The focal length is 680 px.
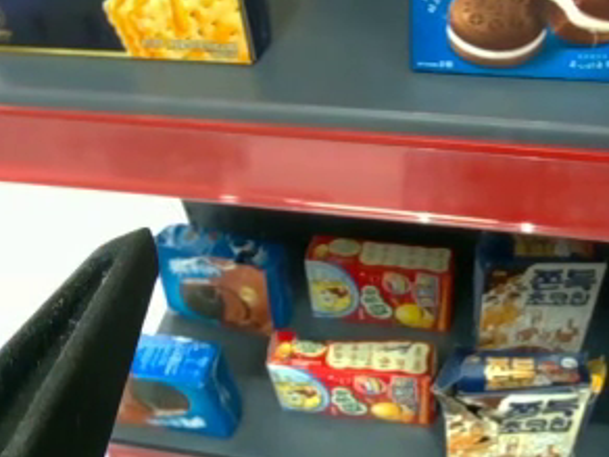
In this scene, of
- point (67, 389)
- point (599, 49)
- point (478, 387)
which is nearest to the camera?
point (67, 389)

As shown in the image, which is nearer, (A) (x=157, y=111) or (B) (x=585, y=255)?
(A) (x=157, y=111)

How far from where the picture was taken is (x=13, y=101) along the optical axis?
34.9 centimetres

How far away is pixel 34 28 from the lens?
36.2 cm

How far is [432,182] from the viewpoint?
0.296 metres

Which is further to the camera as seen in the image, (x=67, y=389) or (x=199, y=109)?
(x=199, y=109)

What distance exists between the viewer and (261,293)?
0.664 meters

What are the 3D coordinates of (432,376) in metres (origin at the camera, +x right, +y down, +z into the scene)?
(0.107, 0.126, 0.563)

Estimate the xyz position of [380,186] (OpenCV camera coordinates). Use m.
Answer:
(0.033, -0.018, 0.304)

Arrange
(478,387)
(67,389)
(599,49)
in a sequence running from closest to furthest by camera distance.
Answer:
(67,389)
(599,49)
(478,387)

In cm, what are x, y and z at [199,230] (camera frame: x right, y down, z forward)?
(-10.6, 0.4, 69.9)

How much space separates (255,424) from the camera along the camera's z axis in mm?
633

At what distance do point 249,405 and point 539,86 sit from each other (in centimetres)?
44.5

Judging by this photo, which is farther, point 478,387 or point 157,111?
point 478,387

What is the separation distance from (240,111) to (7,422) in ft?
0.792

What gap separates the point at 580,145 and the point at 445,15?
3.15 inches

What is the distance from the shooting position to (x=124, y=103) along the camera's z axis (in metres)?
0.332

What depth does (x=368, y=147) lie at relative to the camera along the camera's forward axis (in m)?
0.298

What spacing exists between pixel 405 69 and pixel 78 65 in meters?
0.163

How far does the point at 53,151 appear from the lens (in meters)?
0.349

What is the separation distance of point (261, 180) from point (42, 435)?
0.242m

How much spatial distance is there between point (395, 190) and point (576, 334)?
0.372 metres

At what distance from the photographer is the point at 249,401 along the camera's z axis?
651 mm
